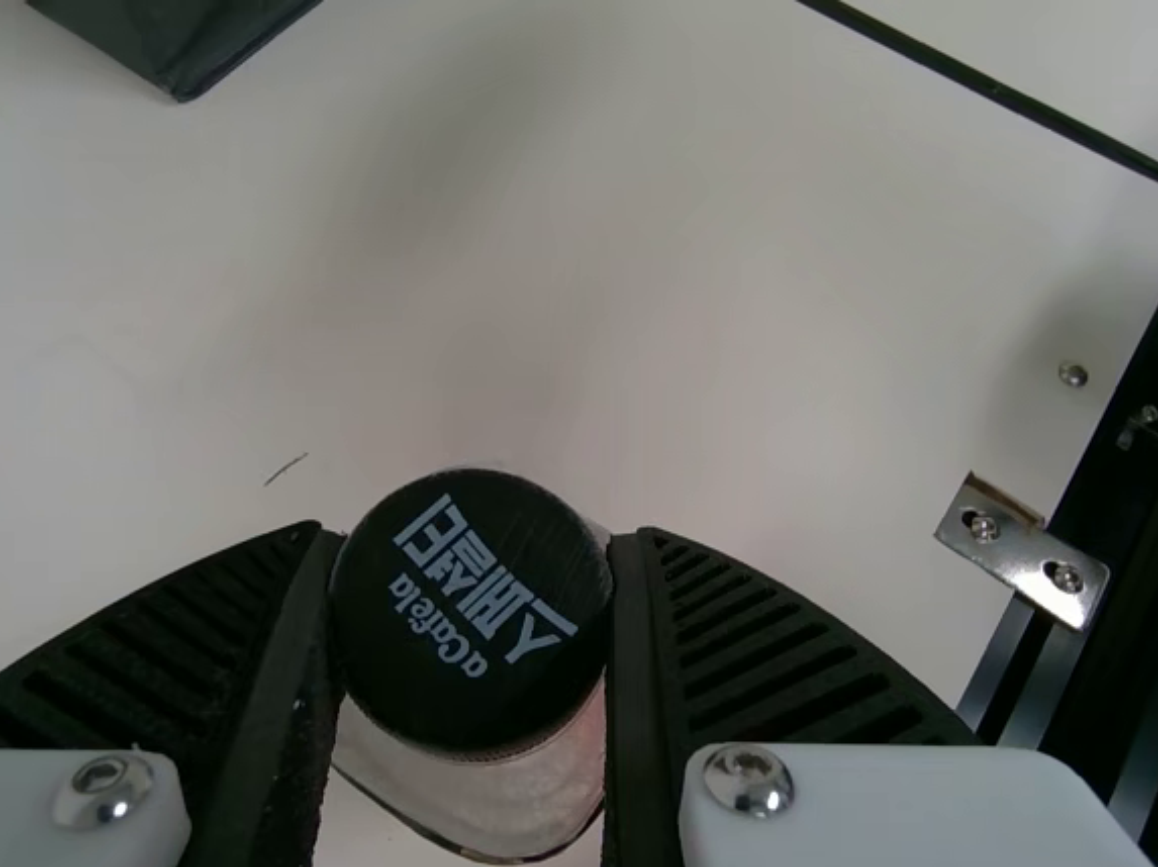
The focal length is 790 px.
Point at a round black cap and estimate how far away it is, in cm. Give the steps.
Position in the image: (473, 585)
Edge pixels: (471, 469), (471, 756)
Span in pixels = 756 - 469 = 287 px
Real span ≈ 4.0 cm
Distance = focal length * real span / span in pixels = 790 * 4.0 / 287 = 11.0 cm
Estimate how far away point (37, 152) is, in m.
0.391
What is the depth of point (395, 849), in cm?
28.2
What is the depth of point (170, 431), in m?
0.340
